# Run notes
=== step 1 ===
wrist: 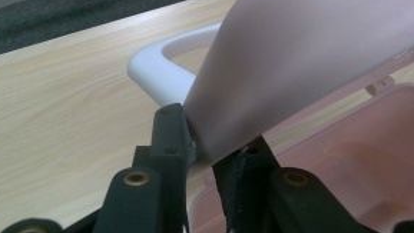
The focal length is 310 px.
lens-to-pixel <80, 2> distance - 50 inches
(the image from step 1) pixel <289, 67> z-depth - 3 inches
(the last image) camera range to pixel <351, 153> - 14 inches
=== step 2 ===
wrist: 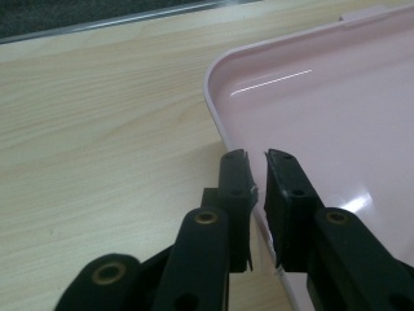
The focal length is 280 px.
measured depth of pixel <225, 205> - 3 inches
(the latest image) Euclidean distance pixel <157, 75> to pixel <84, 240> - 6 inches
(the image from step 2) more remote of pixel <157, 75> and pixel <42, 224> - pixel <157, 75>
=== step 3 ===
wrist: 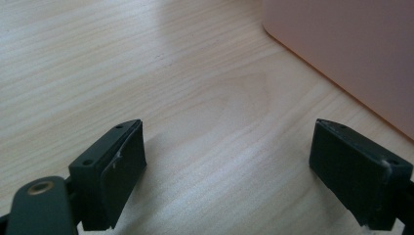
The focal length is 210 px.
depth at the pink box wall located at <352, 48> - 4 inches
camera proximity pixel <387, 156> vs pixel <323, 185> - pixel <387, 156>
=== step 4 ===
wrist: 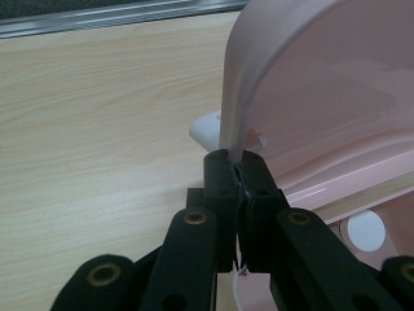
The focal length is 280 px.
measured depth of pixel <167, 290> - 2 inches
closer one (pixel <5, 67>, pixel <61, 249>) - pixel <61, 249>
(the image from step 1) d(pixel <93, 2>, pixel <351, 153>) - 49 inches
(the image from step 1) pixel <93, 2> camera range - 51 inches
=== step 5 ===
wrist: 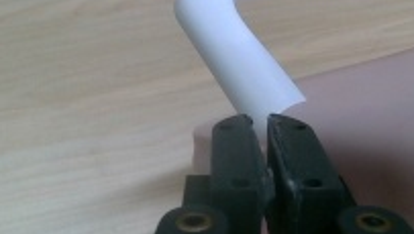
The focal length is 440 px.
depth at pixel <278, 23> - 16 inches
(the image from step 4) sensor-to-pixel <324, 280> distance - 2 inches
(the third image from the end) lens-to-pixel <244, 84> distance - 5 inches
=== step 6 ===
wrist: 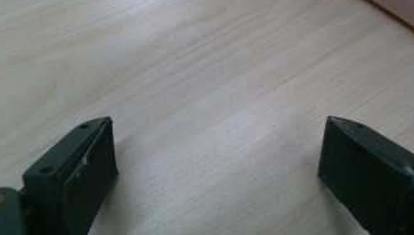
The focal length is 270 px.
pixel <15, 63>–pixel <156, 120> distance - 3 inches
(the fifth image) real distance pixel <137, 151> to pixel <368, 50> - 10 inches
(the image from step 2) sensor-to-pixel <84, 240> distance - 9 inches
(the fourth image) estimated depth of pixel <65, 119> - 13 inches
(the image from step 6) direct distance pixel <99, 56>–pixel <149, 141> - 2 inches
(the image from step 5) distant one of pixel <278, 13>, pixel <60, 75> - pixel <278, 13>
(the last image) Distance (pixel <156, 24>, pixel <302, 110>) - 3 inches
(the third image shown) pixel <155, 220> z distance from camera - 4 inches
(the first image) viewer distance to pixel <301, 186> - 3 inches
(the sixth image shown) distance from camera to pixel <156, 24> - 5 inches
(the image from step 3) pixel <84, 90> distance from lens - 5 inches
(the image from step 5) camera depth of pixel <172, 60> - 15 inches
